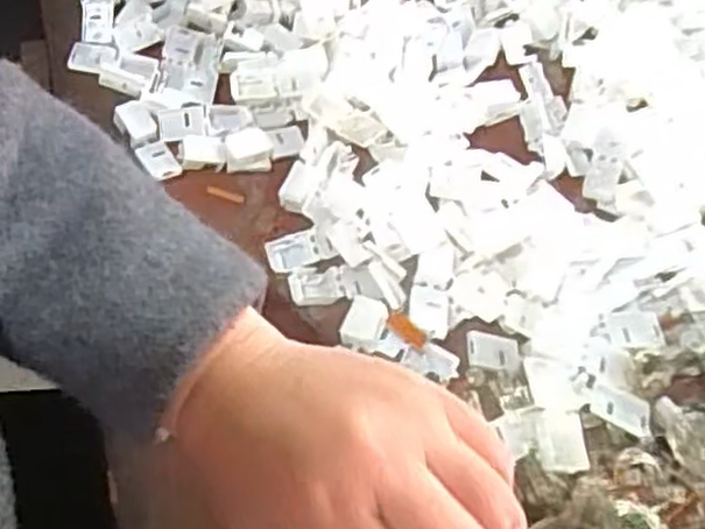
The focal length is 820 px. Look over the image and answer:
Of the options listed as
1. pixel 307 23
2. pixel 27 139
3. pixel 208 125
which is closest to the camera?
pixel 27 139

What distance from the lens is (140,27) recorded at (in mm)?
488

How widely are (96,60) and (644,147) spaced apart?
0.346 metres

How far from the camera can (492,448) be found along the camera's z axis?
279 mm

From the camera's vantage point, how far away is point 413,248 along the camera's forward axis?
47.3 cm

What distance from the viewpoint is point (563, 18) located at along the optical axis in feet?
1.980

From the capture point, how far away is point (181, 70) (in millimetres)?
492

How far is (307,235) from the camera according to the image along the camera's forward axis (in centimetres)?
46.3

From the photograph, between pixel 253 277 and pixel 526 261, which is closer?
pixel 253 277

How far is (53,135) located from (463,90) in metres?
0.303

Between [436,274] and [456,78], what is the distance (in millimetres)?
150

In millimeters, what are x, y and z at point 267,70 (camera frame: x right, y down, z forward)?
(-52, -120, 499)

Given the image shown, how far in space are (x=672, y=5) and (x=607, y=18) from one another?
5.0 centimetres

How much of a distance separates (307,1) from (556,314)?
238 millimetres

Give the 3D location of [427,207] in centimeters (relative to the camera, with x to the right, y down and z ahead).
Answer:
(4.0, -3.4, 48.6)

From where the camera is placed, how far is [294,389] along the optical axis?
278 mm

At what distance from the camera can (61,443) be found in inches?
26.52

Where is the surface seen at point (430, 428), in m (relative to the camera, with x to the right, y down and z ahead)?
(0.021, 0.047, 0.271)

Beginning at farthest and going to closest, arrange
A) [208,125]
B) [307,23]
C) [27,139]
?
[307,23] → [208,125] → [27,139]

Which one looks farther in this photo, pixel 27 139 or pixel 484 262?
pixel 484 262

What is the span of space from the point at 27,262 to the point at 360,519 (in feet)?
0.477

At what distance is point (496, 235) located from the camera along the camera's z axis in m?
0.500
